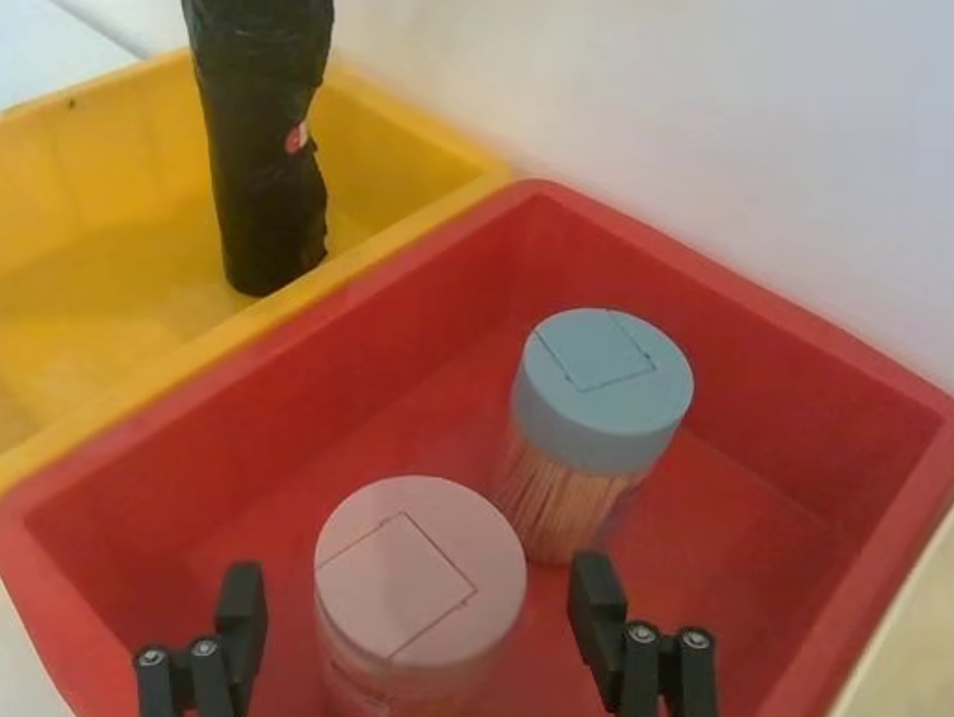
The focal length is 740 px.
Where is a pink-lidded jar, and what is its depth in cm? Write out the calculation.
Pixel: (422, 565)
Edges: (316, 602), (522, 602)
Size in the image = 522 - 316 = 206 px
Physical size ≈ 4.6 cm
Distance = focal length × physical size / size in the image = 740 × 4.6 / 206 = 16.5 cm
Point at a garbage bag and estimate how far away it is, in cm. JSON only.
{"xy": [260, 26], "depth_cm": 24.0}
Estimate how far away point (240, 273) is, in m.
0.331
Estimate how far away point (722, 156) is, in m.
0.257
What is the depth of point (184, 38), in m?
0.448
